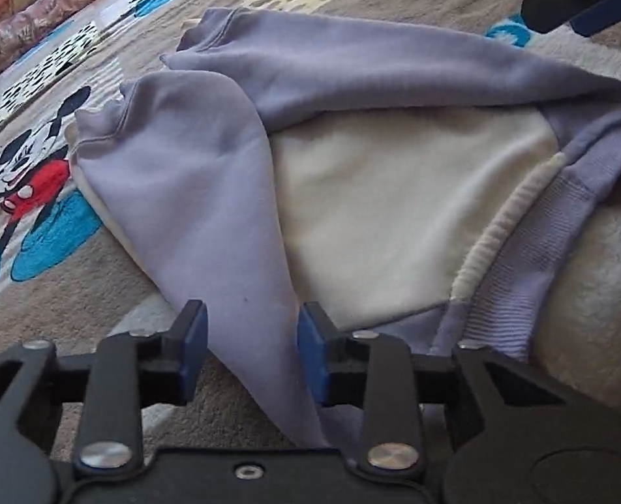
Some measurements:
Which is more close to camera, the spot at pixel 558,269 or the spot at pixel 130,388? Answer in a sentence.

That's the spot at pixel 130,388.

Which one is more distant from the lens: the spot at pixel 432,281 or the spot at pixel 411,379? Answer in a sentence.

The spot at pixel 432,281 sits farther back.

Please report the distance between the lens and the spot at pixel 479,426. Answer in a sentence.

The camera is 7.3 cm from the spot at pixel 479,426.

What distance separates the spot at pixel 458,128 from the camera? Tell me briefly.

22.0 cm, roughly.

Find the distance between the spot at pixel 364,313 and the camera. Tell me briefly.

17.3 cm or so.

